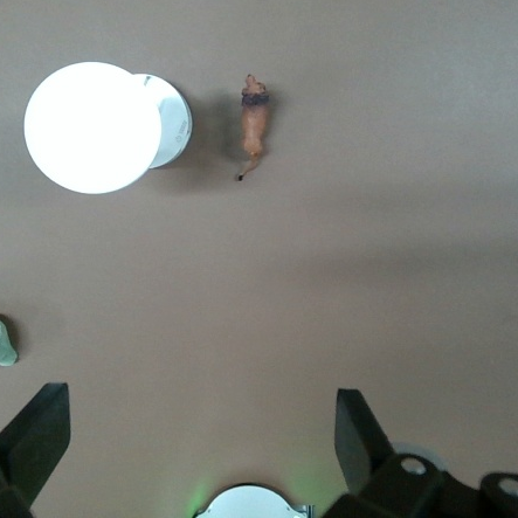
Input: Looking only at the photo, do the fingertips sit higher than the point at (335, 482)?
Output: Yes.
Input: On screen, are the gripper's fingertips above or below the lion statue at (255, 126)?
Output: The gripper's fingertips appear below the lion statue at (255, 126) in the shot.
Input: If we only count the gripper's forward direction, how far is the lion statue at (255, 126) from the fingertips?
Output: Approx. 40.1 cm.
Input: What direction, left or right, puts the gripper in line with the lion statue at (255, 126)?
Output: My answer: right.
